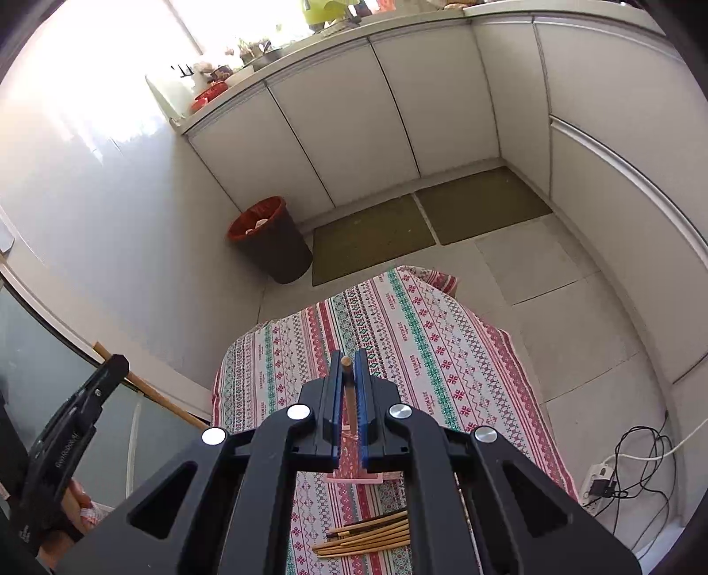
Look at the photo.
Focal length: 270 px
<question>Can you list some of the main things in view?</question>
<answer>Patterned tablecloth, wooden sticks, bin, floor mats, cabinets, cables</answer>
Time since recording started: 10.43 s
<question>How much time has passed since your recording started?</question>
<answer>10.43 s</answer>
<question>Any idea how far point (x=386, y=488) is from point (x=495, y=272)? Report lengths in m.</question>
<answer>0.702</answer>
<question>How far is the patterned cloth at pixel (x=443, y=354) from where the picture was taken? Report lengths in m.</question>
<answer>0.430</answer>
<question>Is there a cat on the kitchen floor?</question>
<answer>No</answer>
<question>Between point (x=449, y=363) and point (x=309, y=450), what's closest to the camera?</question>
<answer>point (x=309, y=450)</answer>
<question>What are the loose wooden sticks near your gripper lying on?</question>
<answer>The wooden sticks are lying on the patterned cloth.</answer>
